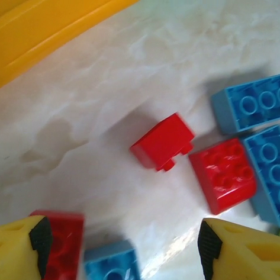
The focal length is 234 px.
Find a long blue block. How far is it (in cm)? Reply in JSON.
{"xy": [278, 174], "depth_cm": 16.4}
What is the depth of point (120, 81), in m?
0.17
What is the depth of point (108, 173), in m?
0.16
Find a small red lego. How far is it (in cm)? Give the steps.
Pixel: (163, 141)
Edges: (151, 129), (174, 156)
Apparent span = √((174 - 151)² + (156 - 129)²) = 35 px
Actual span ≈ 2.2 cm
Distance from the camera = focal length × actual span / apparent span = 234 × 2.2 / 35 = 14.7 cm
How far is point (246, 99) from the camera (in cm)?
16.5
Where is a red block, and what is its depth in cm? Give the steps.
Pixel: (223, 174)
Edges: (213, 146), (237, 203)
Apparent span = √((237 - 213)² + (203 - 146)²) = 62 px
Actual span ≈ 4.4 cm
Distance from the camera = focal length × actual span / apparent span = 234 × 4.4 / 62 = 16.6 cm
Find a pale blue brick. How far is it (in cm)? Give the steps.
Pixel: (112, 269)
Edges: (85, 270), (136, 260)
Apparent span = √((136 - 85)² + (270 - 260)²) = 52 px
Actual span ≈ 3.1 cm
Distance from the camera = focal length × actual span / apparent span = 234 × 3.1 / 52 = 13.9 cm
